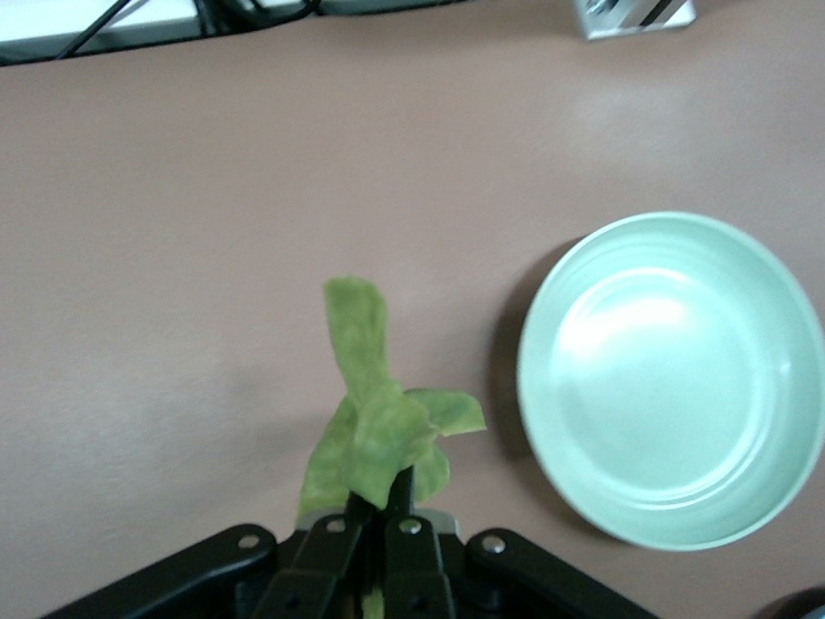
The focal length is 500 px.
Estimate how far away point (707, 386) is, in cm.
31.5
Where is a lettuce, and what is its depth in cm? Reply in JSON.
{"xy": [377, 431], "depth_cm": 14.3}
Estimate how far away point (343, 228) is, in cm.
30.3
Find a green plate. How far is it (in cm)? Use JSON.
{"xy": [670, 381], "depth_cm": 31.2}
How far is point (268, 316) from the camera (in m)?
0.292
